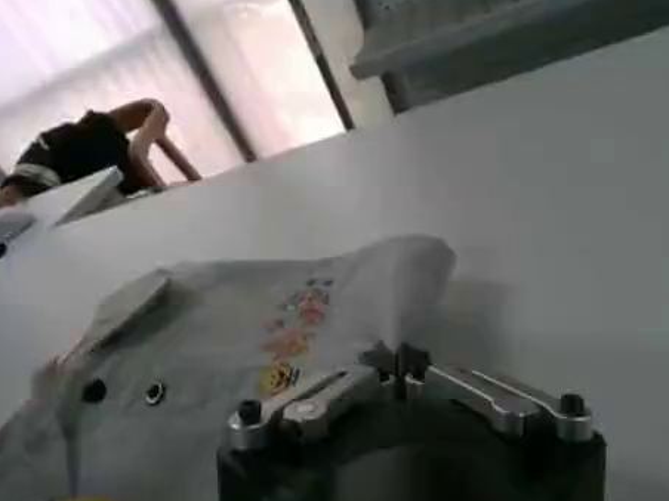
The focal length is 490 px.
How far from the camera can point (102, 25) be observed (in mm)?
1851

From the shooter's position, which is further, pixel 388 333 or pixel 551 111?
pixel 551 111

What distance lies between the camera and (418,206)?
0.370 meters

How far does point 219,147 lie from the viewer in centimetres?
203.8

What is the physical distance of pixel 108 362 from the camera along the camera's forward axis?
333mm

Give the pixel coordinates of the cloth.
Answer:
[230,361]

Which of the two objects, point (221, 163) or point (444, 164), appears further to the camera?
point (221, 163)

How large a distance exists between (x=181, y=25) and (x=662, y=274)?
183.7cm

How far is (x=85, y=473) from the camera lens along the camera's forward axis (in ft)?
0.875

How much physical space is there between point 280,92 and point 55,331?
4.802ft

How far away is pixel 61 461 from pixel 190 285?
0.135 meters

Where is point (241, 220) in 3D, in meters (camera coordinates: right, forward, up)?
(-0.089, 0.491, 0.029)

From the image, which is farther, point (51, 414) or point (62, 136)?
point (62, 136)

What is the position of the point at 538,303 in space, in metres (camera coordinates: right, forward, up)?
(0.105, 0.244, -0.028)

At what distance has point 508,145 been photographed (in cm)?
38.4

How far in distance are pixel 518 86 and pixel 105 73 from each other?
190.7 centimetres

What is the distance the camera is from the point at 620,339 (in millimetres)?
206

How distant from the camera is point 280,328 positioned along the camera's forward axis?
0.289 meters
